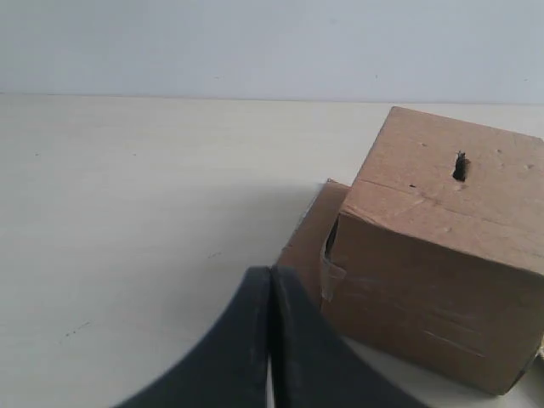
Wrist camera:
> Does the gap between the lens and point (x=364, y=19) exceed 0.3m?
yes
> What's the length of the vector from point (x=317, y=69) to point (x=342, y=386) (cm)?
Between point (x=317, y=69) and point (x=342, y=386), the distance is 63.2cm.
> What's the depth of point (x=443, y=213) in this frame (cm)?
The camera sees point (x=443, y=213) at a depth of 26.9cm.
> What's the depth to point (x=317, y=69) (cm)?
The estimated depth of point (x=317, y=69) from the camera is 65.6cm.
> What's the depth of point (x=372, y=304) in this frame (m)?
Looking through the camera, point (x=372, y=304) is about 0.288m away.
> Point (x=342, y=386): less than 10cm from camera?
yes
